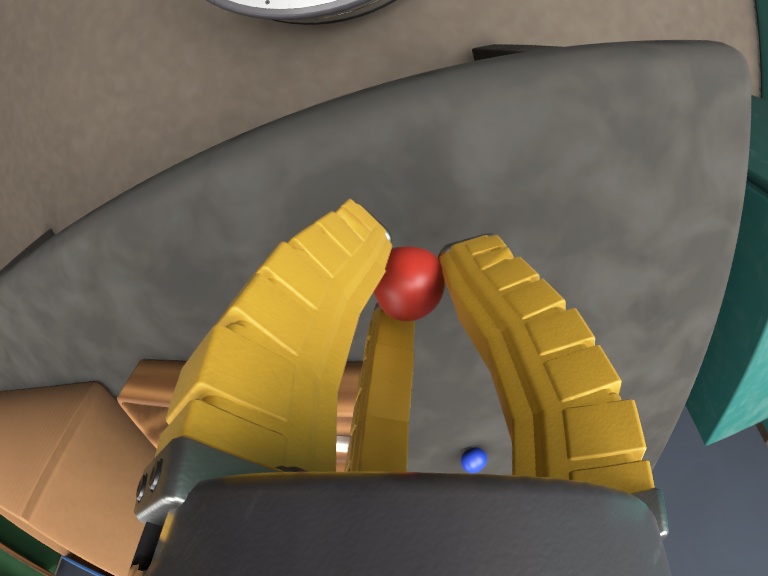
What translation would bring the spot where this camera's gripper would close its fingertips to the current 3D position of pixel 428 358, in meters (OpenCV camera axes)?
(0.024, 0.056, 0.141)

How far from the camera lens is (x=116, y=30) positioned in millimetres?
707

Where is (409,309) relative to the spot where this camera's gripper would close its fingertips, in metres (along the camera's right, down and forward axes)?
(0.000, 0.011, -0.012)

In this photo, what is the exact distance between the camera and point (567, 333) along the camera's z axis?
3.15 inches

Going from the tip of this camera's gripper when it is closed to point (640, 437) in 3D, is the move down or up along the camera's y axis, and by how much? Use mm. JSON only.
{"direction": "down", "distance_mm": 31}

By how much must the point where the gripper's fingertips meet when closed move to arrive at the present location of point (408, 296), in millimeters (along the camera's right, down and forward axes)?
(-1, 7, -15)

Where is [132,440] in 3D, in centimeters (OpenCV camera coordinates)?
(-28.5, 17.3, 34.9)

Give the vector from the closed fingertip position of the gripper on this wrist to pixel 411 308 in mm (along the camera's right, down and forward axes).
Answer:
(1, 11, -12)

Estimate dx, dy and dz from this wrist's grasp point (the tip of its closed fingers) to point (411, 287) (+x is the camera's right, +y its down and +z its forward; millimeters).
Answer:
(0, 4, -16)

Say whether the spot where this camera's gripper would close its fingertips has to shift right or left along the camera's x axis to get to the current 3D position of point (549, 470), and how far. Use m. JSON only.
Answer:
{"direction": "right", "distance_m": 0.020}

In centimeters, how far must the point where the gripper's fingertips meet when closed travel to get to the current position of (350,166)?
9.0

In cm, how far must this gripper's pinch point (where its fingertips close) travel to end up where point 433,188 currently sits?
8.5

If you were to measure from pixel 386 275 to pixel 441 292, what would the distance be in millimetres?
20

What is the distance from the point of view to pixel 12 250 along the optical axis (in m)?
1.15

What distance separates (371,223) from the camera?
119 mm

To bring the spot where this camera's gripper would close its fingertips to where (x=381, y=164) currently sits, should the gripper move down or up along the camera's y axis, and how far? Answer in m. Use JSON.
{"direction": "up", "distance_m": 0.060}

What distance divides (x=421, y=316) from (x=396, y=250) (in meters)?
0.02

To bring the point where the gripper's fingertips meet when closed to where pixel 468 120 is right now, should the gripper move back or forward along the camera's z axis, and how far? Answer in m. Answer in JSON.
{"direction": "forward", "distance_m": 0.043}

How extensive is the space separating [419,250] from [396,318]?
0.079ft

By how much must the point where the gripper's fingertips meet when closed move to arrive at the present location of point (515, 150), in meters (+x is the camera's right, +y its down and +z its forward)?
(0.061, -0.068, 0.050)
